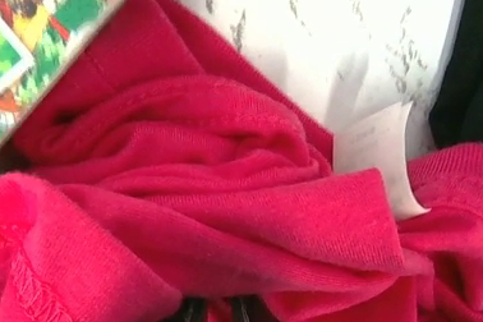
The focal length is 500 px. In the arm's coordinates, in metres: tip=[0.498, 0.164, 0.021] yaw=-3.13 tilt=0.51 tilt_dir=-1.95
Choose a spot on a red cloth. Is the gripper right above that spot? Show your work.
Red cloth: pixel (179, 182)
Going straight down, the gripper lands at: (217, 285)
Gap right in the image ≈ -0.013 m
Gap up in the image ≈ 0.041 m
Image right, in the arm's axes = (cos(yaw), sin(yaw)) = (cos(-3.13), sin(-3.13)) = (-1.000, -0.012)
Image up, in the arm's axes = (-sin(yaw), cos(yaw)) = (0.012, -1.000)
Move = gap right × image right + gap up × image up = -0.013 × (-1.000, -0.012) + 0.041 × (0.012, -1.000) = (0.013, -0.041) m
Target = tip + move = (0.498, 0.164) + (0.013, -0.041) = (0.511, 0.123) m
Distance to move = √(0.013² + (-0.041)²) = 0.043 m
Lined up (within 0.02 m)? 0.043 ≥ 0.02, so no
